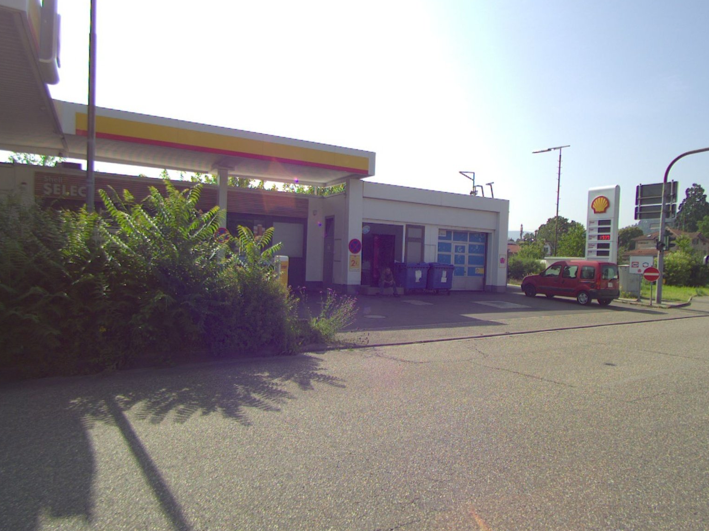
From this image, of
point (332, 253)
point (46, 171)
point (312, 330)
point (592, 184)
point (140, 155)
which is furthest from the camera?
point (592, 184)

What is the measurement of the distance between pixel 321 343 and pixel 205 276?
2.43 metres

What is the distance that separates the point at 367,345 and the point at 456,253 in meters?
14.5

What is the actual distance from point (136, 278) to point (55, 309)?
3.72 feet

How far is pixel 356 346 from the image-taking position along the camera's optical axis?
26.9ft

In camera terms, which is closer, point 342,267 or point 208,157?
point 208,157

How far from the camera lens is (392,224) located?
64.0ft

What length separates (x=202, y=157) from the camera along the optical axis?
1635 centimetres

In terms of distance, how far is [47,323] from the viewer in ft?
19.6

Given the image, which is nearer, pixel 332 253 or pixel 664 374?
pixel 664 374

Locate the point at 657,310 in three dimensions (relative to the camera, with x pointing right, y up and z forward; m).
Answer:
(11.24, -1.59, 17.16)

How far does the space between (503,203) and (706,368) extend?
1588cm

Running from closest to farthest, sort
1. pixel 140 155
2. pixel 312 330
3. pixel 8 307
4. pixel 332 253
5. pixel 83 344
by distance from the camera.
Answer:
pixel 8 307 < pixel 83 344 < pixel 312 330 < pixel 140 155 < pixel 332 253

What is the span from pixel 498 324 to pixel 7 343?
1003 centimetres

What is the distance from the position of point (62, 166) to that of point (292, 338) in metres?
12.4

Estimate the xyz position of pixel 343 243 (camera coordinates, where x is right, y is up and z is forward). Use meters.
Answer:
(-0.44, 0.84, 18.22)

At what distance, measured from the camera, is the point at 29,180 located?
48.9 ft

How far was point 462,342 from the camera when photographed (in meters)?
9.03

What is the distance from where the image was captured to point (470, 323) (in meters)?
11.7

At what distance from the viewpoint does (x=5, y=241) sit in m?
5.65

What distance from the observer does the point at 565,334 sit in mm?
10411

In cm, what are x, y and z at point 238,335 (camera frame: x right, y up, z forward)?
(-188, -110, 735)

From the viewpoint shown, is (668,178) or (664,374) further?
(668,178)
